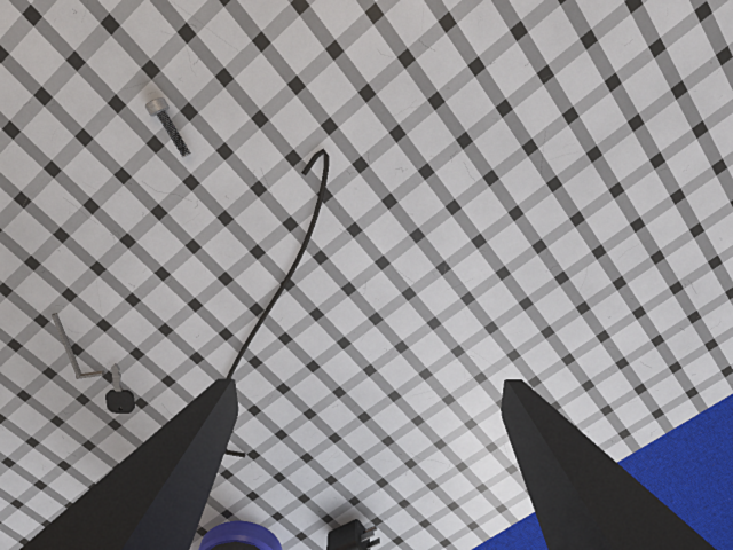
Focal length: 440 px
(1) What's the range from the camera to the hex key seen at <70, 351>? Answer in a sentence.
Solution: The camera's distance to the hex key seen at <70, 351> comes out to 39.5 cm.
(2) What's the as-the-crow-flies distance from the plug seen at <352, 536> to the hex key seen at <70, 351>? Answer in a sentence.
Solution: From the plug seen at <352, 536> to the hex key seen at <70, 351> it is 32.5 cm.
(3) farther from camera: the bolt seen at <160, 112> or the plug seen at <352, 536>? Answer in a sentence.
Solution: Of the bolt seen at <160, 112> and the plug seen at <352, 536>, the one farther from the camera is the plug.
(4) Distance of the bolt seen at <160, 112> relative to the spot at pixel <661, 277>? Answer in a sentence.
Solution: From the spot at pixel <661, 277> to the bolt seen at <160, 112> it is 43.6 cm.
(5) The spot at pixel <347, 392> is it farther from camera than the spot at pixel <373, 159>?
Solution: yes
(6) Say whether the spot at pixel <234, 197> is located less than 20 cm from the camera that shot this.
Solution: no
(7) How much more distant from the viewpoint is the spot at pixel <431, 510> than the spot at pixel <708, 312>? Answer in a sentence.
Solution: The depth gap between the spot at pixel <708, 312> and the farther spot at pixel <431, 510> is 6.9 cm.
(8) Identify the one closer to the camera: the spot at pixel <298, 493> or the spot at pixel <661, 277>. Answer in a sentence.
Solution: Of the spot at pixel <298, 493> and the spot at pixel <661, 277>, the shallower in depth is the spot at pixel <661, 277>.
